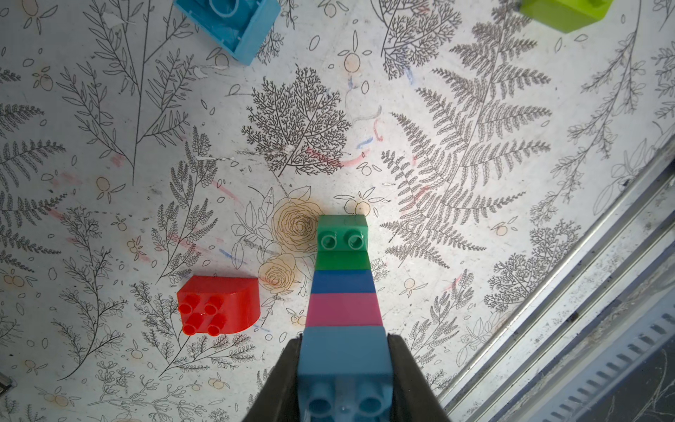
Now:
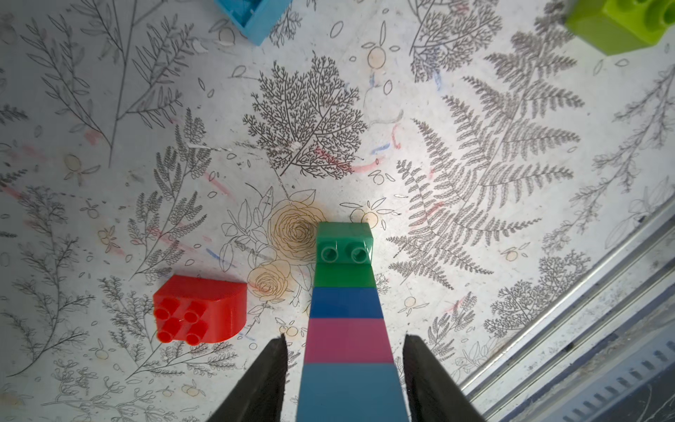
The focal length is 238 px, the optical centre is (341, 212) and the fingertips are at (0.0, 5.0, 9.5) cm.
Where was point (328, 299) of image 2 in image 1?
[327, 281]
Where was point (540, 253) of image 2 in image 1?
[529, 226]
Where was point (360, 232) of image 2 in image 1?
[355, 223]
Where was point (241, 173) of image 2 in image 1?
[244, 178]
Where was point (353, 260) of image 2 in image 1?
[351, 247]
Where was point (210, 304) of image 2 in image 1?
[226, 297]
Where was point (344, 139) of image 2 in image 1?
[331, 137]
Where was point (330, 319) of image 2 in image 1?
[328, 295]
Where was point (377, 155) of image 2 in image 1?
[362, 149]
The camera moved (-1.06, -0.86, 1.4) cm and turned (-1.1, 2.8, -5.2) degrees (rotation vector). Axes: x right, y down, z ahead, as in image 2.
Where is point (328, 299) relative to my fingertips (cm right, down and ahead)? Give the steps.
Match in image 1: (327, 281)
Lens distortion: small
Corrected for the turn = (327, 281) rotated by (1.1, -2.8, 5.2) degrees = (309, 274)
Disparity in y = 274 - 299 = -25 px
Pixels from centre = 274 - 212 = 62 px
Depth = (focal length * move down - pixels from centre * move ahead) / disparity = (238 * (-0.86) - 62 * 1.4) / (-25) = (-204.68 - 86.8) / (-25) = -291.48 / (-25) = 11.7 cm
Right of the camera ~ -0.6 cm
Down from the camera ~ 4.0 cm
Offset = (right, down, depth) - fingertips = (-0.6, 4.0, 11.7) - (0.0, 5.0, 9.5) = (-0.6, -1.0, 2.2) cm
Between the fingers? no
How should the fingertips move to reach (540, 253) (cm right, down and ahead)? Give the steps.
Match in image 1: (529, 226)
Lens distortion: small
Corrected for the turn = (529, 226) rotated by (1.1, -2.8, 5.2) degrees = (509, 237)
Disparity in x = 509 - 540 = -31 px
Pixels from centre = 509 - 341 = 168 px
Depth = (focal length * move right - pixels from centre * move ahead) / disparity = (238 * (-1.06) - 168 * 1.4) / (-31) = (-252.28 - 235.2) / (-31) = -487.48 / (-31) = 15.7 cm
Right of the camera = (x - centre x) * depth / focal length = (540 - 341) * 15.7 / 238 = 13.1 cm
Down from the camera = (y - centre y) * depth / focal length = (253 - 212) * 15.7 / 238 = 2.7 cm
Offset = (right, down, depth) - fingertips = (13.1, 2.7, 15.7) - (0.0, 5.0, 9.5) = (13.1, -2.3, 6.2) cm
Between the fingers? no
